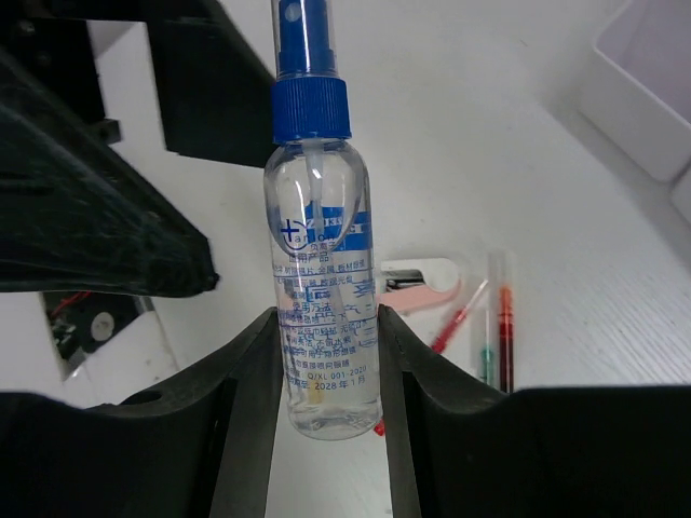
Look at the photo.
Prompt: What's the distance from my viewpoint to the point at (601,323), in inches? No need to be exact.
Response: 11 in

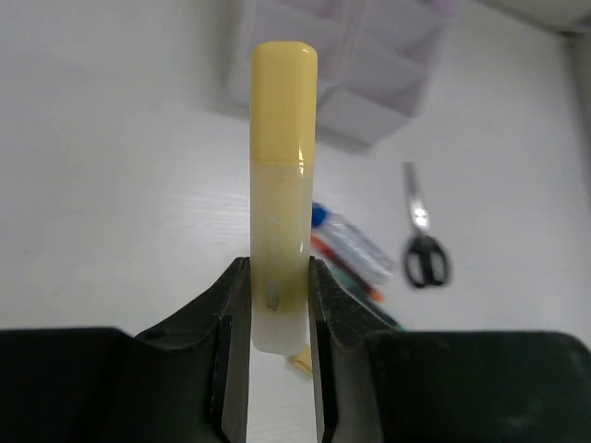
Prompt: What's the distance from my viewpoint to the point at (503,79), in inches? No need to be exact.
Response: 23 in

